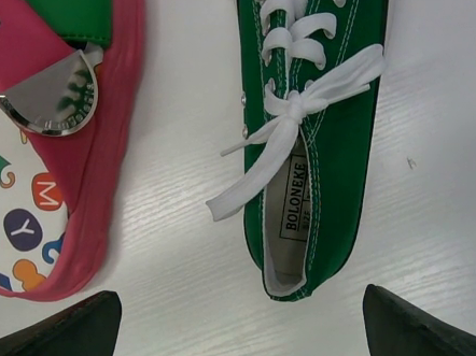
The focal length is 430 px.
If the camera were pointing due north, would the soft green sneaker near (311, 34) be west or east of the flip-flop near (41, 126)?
east
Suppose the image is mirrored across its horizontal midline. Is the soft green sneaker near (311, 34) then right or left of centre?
right
